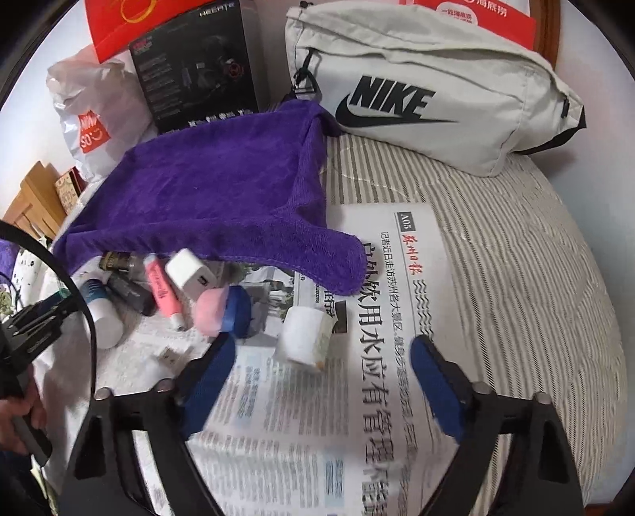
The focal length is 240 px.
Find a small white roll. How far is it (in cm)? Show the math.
Location: (304, 337)
Edges: (281, 330), (329, 342)
Size in the image = √((329 − 281)² + (342 − 330)²) = 49 px
Physical size ≈ 2.9 cm
Distance = focal length × physical size / size in the image = 240 × 2.9 / 49 = 14.2 cm
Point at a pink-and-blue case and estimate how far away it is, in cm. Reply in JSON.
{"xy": [224, 312], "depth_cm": 14.3}
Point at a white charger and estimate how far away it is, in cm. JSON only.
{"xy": [191, 274], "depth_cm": 15.2}
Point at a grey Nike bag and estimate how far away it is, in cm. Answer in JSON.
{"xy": [429, 87], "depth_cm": 17.9}
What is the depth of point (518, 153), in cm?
28.0
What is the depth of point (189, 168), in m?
0.267
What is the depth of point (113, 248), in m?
0.187
